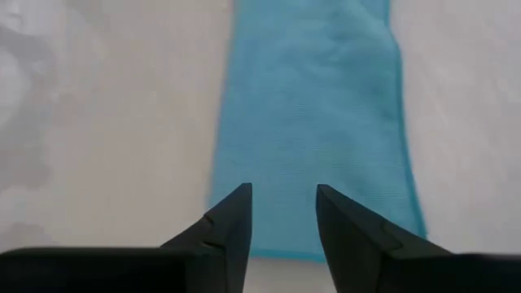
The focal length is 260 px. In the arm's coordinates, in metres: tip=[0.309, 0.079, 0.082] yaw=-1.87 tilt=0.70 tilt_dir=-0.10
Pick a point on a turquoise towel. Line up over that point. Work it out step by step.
Turquoise towel: at (312, 125)
Where the gripper would land: (295, 211)
Error right in the picture: about 0.016 m
Error up in the picture: about 0.068 m
Picture right, in the arm's axes = (cos(yaw), sin(yaw)) = (cos(-1.87), sin(-1.87)) = (-0.295, -0.956)
Picture up, in the arm's axes = (-sin(yaw), cos(yaw)) = (0.956, -0.295)
Move = error right * picture right + error up * picture up = 0.016 * (-0.295, -0.956) + 0.068 * (0.956, -0.295) = (0.060, -0.035) m
Goal = tip + move = (0.309, 0.079) + (0.060, -0.035) = (0.369, 0.044) m
Distance to move = sqrt(0.060^2 + (-0.035)^2) = 0.069 m
Lined up to begin with (within 0.02 m)? 0.069 >= 0.02, so no
